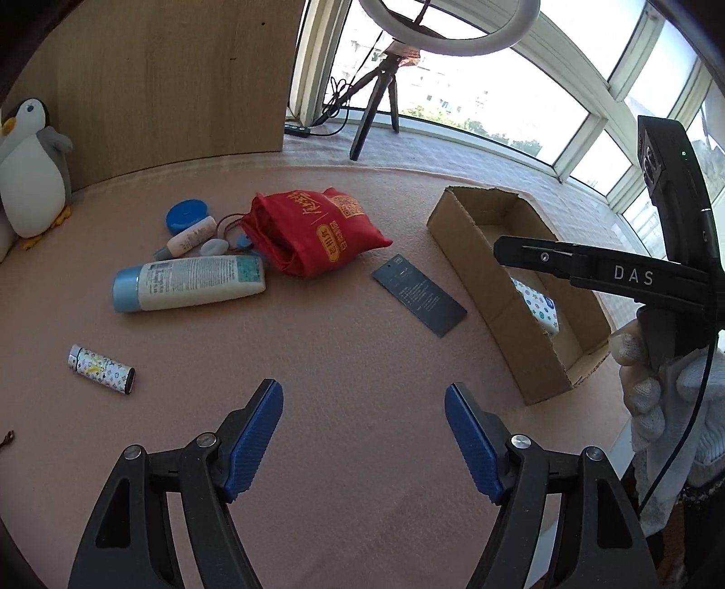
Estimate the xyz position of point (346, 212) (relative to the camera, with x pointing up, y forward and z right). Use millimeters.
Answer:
(88, 244, -16)

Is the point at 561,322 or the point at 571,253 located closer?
the point at 571,253

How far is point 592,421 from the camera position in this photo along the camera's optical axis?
0.257 m

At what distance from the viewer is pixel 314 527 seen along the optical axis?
0.150 m

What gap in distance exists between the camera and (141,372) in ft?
0.553

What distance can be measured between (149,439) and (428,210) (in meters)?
0.410

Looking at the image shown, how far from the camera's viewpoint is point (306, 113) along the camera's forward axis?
1.323 ft

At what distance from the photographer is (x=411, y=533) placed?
16.1 cm

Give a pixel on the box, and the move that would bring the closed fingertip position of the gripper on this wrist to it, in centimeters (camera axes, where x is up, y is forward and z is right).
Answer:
(493, 291), offset (5.3, 13.1, 13.2)

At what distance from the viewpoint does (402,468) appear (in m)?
0.189

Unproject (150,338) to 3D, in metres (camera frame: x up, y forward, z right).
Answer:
(-0.025, 0.184, -0.181)

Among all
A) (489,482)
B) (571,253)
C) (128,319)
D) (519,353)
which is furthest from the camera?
(519,353)

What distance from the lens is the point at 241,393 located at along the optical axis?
18.8 cm

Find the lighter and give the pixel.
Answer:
(101, 368)

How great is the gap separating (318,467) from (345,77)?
556 mm

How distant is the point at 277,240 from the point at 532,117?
836mm

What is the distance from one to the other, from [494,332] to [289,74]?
16.66 inches

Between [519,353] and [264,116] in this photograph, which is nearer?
[519,353]

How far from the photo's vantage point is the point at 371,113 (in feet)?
1.173
